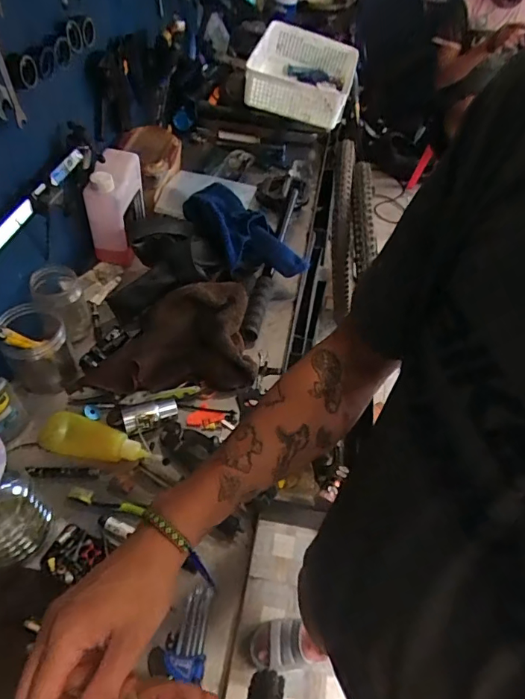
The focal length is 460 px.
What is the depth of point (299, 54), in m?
1.123
